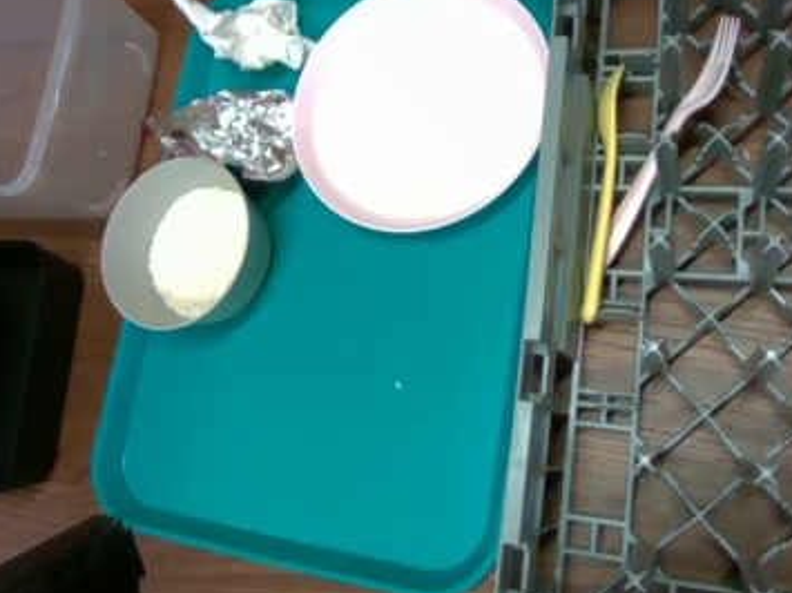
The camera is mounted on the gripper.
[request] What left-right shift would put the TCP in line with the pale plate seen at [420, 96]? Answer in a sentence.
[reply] Taken left-right from the claw, the pale plate seen at [420, 96] is located 0.041 metres left.
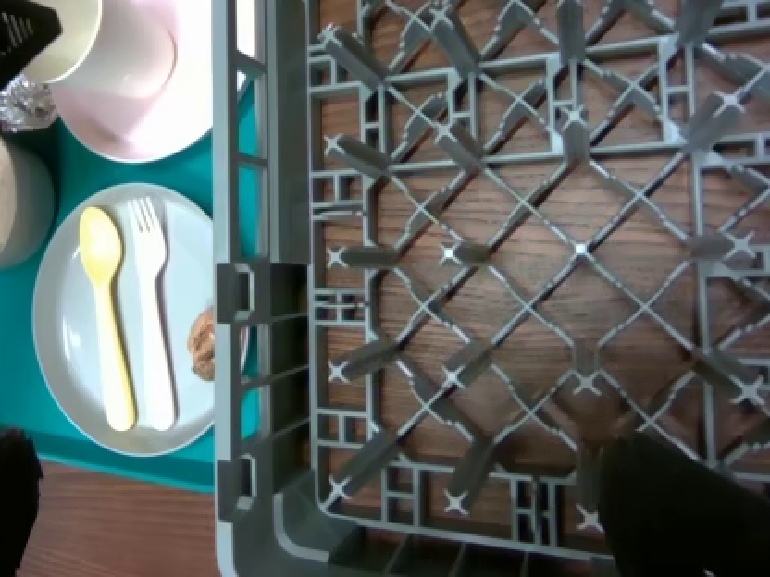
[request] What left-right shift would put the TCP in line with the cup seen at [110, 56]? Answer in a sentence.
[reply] Taken left-right from the claw, the cup seen at [110, 56] is located 0.128 metres left.
